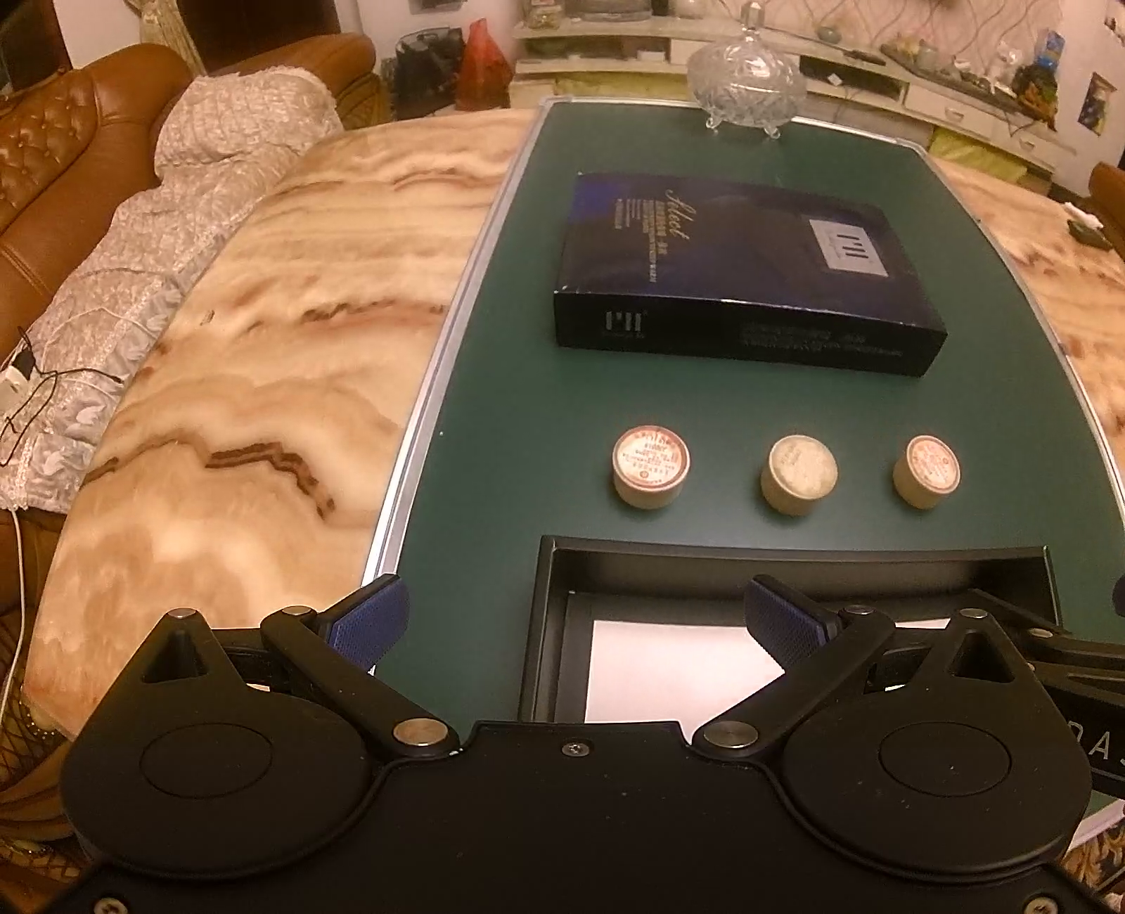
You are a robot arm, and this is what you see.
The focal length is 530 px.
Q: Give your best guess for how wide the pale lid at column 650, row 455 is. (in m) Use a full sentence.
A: The real-world width of the pale lid at column 650, row 455 is close to 0.042 m.
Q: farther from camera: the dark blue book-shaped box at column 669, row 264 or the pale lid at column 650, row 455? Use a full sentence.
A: As for the dark blue book-shaped box at column 669, row 264 and the pale lid at column 650, row 455, the farther away is the dark blue book-shaped box.
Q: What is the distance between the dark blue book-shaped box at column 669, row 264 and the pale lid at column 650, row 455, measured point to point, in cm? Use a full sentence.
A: The distance of the dark blue book-shaped box at column 669, row 264 from the pale lid at column 650, row 455 is about 13.8 cm.
